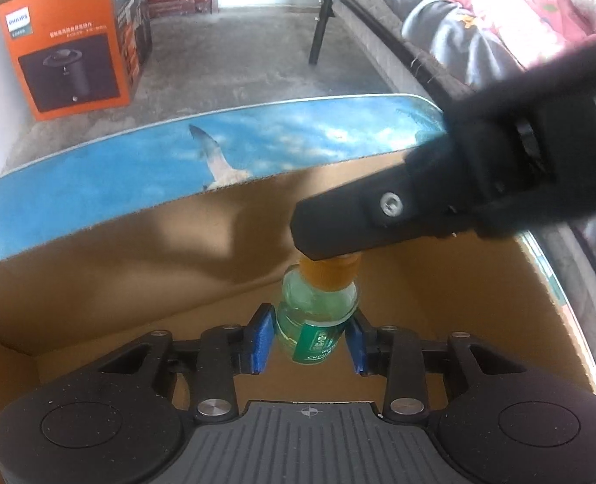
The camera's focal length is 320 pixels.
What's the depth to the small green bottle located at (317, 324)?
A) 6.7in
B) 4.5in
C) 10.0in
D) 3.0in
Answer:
B
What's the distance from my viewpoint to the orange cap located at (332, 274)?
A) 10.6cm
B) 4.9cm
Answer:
A
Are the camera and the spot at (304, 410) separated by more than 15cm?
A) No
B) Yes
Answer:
A
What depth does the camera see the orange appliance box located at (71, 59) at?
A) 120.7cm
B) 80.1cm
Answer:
B
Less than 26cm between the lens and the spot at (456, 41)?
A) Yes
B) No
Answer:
B
